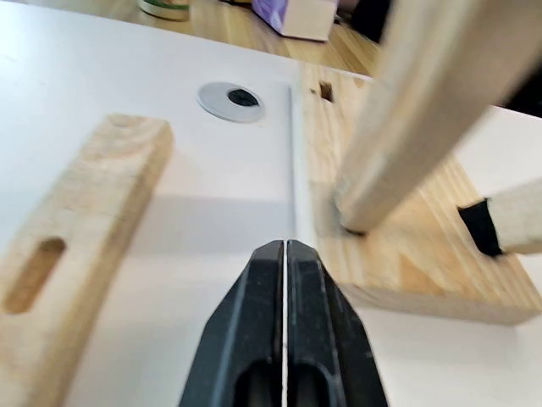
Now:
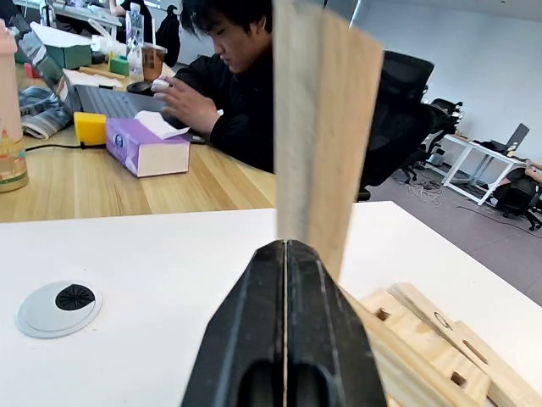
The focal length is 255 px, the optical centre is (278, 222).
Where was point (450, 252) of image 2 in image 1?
out of view
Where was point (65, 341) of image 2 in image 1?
[238, 124]
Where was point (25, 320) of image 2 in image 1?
[205, 100]
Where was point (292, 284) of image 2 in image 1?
on the gripper
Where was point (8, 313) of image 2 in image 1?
[189, 92]
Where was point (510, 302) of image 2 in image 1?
out of view
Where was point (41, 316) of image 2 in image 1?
[217, 102]
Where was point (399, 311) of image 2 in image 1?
out of view
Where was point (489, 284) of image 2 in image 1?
out of view
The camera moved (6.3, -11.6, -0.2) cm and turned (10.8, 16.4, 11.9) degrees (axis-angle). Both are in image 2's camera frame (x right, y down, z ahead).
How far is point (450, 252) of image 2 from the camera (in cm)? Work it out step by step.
In image 1: out of view, so can't triangulate
Depth by eye ≈ 52.5 cm
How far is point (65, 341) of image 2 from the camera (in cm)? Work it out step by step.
In image 1: (238, 124)
Lens distortion: small
With the camera's turn undone = (238, 124) rotated by (-10.8, -16.4, -11.9) degrees = (146, 188)
Shift in y = 188 − 341 = -153 px
Pixels from centre = 188 − 222 = -34 px
Depth = (focal length × move down − pixels from centre × move ahead) / shift = (255 × (-11.6) − (-34) × (-0.2)) / (-153) = (-2958 − 6.8) / (-153) = -2964.8 / (-153) = 19.4 cm
